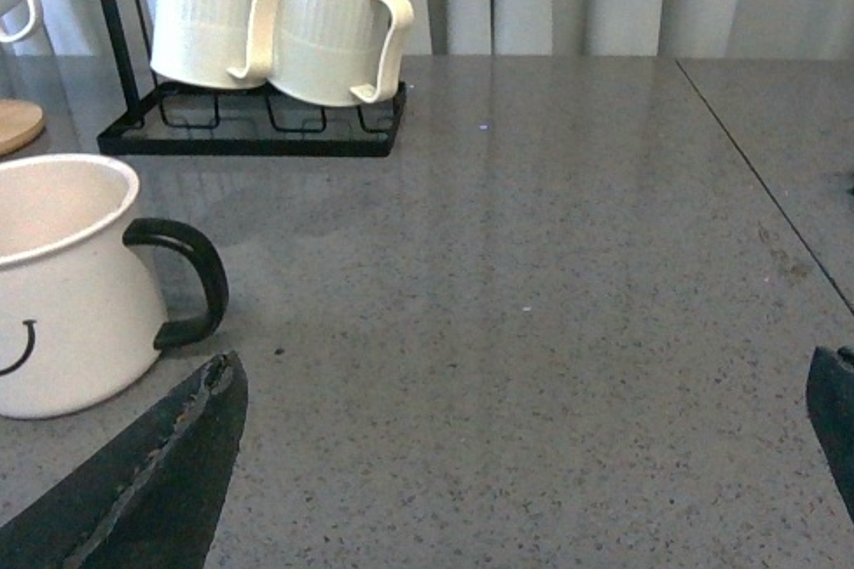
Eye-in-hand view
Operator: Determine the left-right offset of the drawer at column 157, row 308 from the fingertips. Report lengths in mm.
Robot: I can't find the drawer in this picture.
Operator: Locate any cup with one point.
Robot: column 21, row 283
